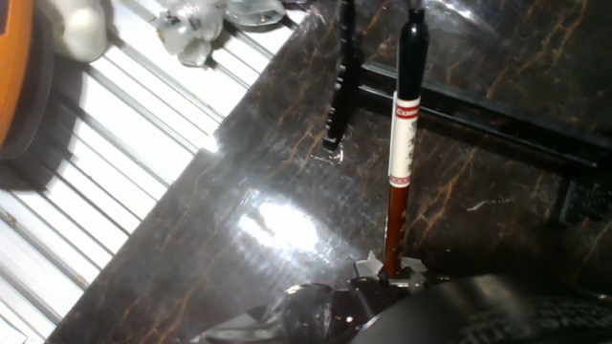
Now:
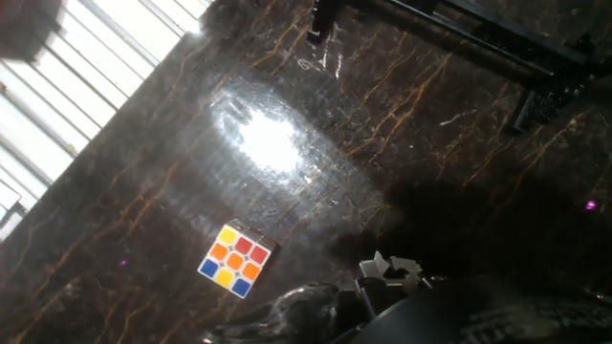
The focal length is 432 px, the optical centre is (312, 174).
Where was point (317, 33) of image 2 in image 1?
[334, 140]
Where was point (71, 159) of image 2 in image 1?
[81, 292]
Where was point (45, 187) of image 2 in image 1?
[53, 325]
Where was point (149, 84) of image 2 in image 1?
[163, 205]
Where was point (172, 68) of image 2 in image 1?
[186, 187]
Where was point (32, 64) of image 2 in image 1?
[44, 193]
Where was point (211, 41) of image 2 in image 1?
[225, 156]
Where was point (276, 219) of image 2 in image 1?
out of view
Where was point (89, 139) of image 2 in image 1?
[100, 269]
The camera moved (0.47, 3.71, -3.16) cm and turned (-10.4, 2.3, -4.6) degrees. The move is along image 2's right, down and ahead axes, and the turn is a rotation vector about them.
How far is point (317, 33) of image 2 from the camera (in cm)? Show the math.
Same point in image 1: (334, 140)
Lens distortion: small
Corrected for the turn = (334, 140) rotated by (10.4, -2.3, 4.6) degrees = (323, 60)
Shift in y = 60 - 33 = 27 px
Pixels from centre = 60 - 174 = -114 px
Depth = (focal length * move down - pixels from centre * move ahead) / shift = (432 * 3.71 - (-114) * (-3.16)) / 27 = (1602.72 - 360.24) / 27 = 1242.48 / 27 = 46.0 cm
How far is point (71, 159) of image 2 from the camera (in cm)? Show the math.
Same point in image 1: (81, 292)
Lens distortion: small
Corrected for the turn = (81, 292) rotated by (10.4, -2.3, 4.6) degrees = (60, 193)
Shift in y = 193 - 159 = 34 px
Pixels from centre = 193 - 174 = 19 px
Depth = (focal length * move down - pixels from centre * move ahead) / shift = (432 * 3.71 - 19 * (-3.16)) / 34 = (1602.72 - (-60.04)) / 34 = 1662.76 / 34 = 48.9 cm
